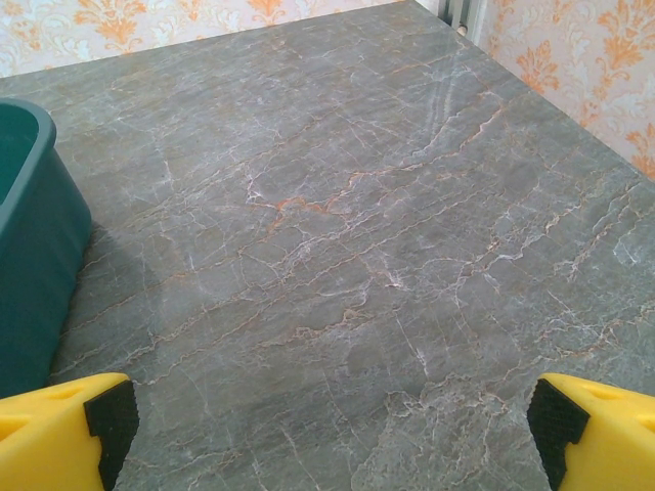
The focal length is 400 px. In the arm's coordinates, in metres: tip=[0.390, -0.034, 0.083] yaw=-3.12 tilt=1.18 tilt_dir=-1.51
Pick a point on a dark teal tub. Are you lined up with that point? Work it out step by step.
Dark teal tub: at (44, 210)
Where the gripper would land, going straight down: (348, 463)
Error right in the picture ≈ -0.129 m
Error up in the picture ≈ 0.090 m
Picture right, in the arm's axes = (cos(yaw), sin(yaw)) = (cos(-3.12), sin(-3.12)) = (-1.000, -0.022)
Picture up, in the arm's axes = (-sin(yaw), cos(yaw)) = (0.022, -1.000)
Move = error right × picture right + error up × picture up = -0.129 × (-1.000, -0.022) + 0.090 × (0.022, -1.000) = (0.131, -0.087) m
Target = tip + move = (0.390, -0.034) + (0.131, -0.087) = (0.521, -0.121) m
Length of the move = √(0.131² + (-0.087)²) = 0.157 m
Lined up (within 0.02 m)? 0.157 ≥ 0.02, so no
